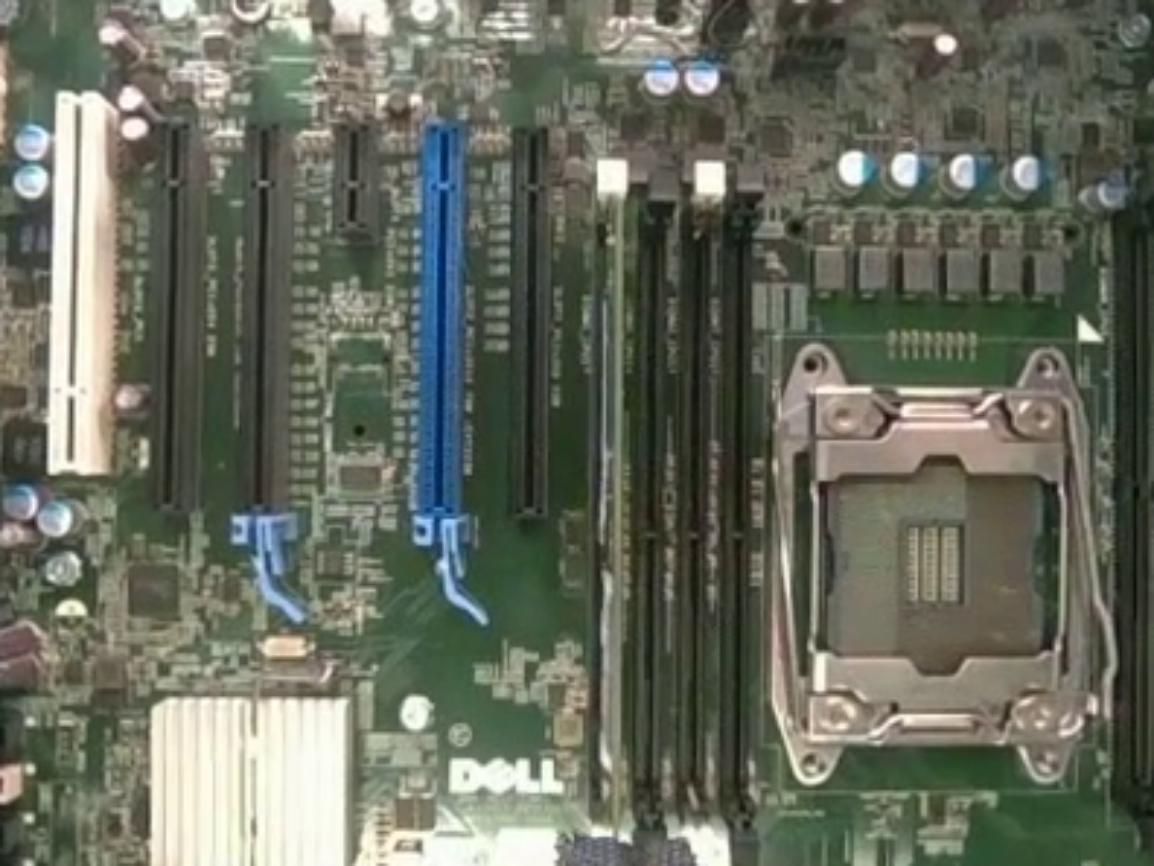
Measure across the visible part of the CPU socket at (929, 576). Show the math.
True size ~ 8.5 cm
Endpoints: (927, 387), (932, 746)
Size in pixels = sqrt((932 - 927)**2 + (746 - 387)**2) = 359 px
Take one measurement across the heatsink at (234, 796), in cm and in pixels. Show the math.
True size ~ 4.5 cm
Endpoints: (152, 796), (351, 796)
Size in pixels = 351 - 152 = 199 px
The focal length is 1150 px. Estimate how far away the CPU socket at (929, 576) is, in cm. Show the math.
Distance from the camera = focal length * true size / size in pixels = 1150 * 8.5 / 359 = 27.2 cm
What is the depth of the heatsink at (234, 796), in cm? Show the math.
Distance from the camera = focal length * true size / size in pixels = 1150 * 4.5 / 199 = 26.0 cm
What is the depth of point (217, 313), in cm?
27.2
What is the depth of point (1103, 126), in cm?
27.9
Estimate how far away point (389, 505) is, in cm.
27.2
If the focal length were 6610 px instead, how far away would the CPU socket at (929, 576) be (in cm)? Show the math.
Distance from the camera = focal length * true size / size in pixels = 6610 * 8.5 / 359 = 156.5 cm
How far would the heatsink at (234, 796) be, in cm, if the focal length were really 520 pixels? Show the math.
Distance from the camera = focal length * true size / size in pixels = 520 * 4.5 / 199 = 11.8 cm
